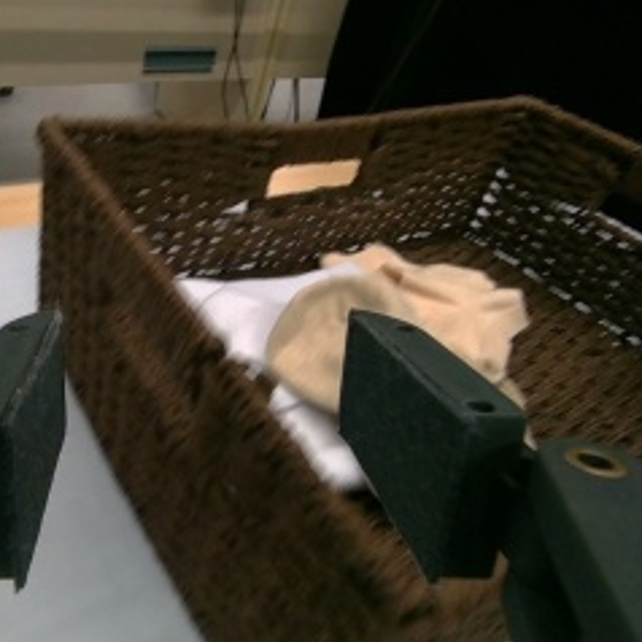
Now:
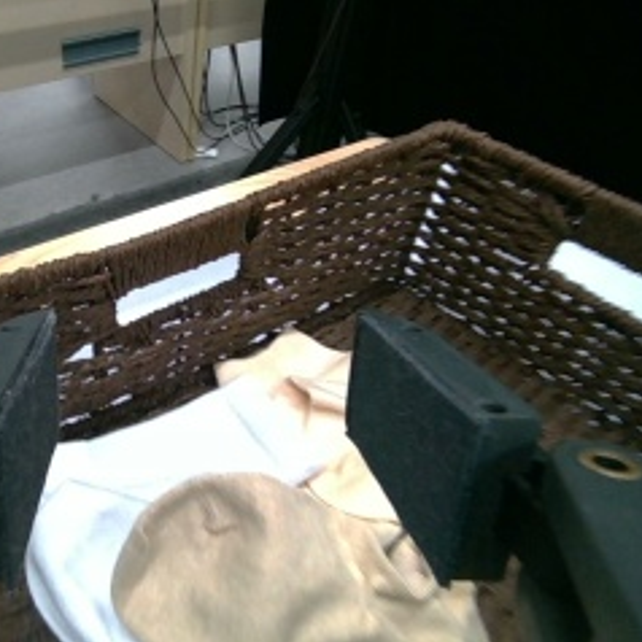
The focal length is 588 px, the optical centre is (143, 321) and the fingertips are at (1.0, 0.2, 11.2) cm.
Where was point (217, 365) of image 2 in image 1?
[322, 254]
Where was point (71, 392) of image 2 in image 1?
[223, 238]
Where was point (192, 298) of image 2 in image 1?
[319, 191]
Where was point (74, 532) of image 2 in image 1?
[233, 316]
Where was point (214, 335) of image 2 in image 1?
[328, 226]
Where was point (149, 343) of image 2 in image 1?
[284, 216]
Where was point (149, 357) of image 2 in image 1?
[283, 226]
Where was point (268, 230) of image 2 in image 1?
[385, 147]
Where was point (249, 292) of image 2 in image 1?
[359, 198]
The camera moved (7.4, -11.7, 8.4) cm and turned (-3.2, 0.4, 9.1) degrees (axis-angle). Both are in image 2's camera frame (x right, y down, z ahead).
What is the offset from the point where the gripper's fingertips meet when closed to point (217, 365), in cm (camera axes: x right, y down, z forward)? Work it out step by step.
In image 1: (322, 254)
Lens distortion: small
With the camera's turn undone = (322, 254) rotated by (3.2, -0.4, -9.1) degrees = (304, 193)
Parallax in y = 193 - 365 = -172 px
Pixels from centre = 193 - 321 = -128 px
Depth = (focal length * move down - pixels from centre * move ahead) / parallax = (588 * (-11.7) - (-128) * 8.4) / (-172) = (-6879.6 - (-1075.2)) / (-172) = -5804.4 / (-172) = 33.7 cm
Right of the camera = (x - centre x) * depth / focal length = (217 - 143) * 33.7 / 588 = 4.2 cm
Down from the camera = (y - centre y) * depth / focal length = (365 - 321) * 33.7 / 588 = 2.5 cm
Offset = (right, down, depth) - fingertips = (4.2, 2.5, 33.7) - (1.0, 0.2, 11.2) = (3.2, 2.3, 22.5) cm
Between the fingers? no
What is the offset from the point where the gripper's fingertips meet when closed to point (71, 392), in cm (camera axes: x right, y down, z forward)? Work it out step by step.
In image 1: (223, 238)
Lens distortion: small
With the camera's turn undone = (223, 238) rotated by (3.2, -0.4, -9.1) degrees = (203, 193)
Parallax in y = 193 - 392 = -199 px
Pixels from centre = 193 - 321 = -128 px
Depth = (focal length * move down - pixels from centre * move ahead) / parallax = (588 * (-11.7) - (-128) * 8.4) / (-199) = (-6879.6 - (-1075.2)) / (-199) = -5804.4 / (-199) = 29.2 cm
Right of the camera = (x - centre x) * depth / focal length = (71 - 143) * 29.2 / 588 = -3.6 cm
Down from the camera = (y - centre y) * depth / focal length = (392 - 321) * 29.2 / 588 = 3.5 cm
Offset = (right, down, depth) - fingertips = (-3.6, 3.5, 29.2) - (1.0, 0.2, 11.2) = (-4.6, 3.3, 18.0) cm
Between the fingers? no
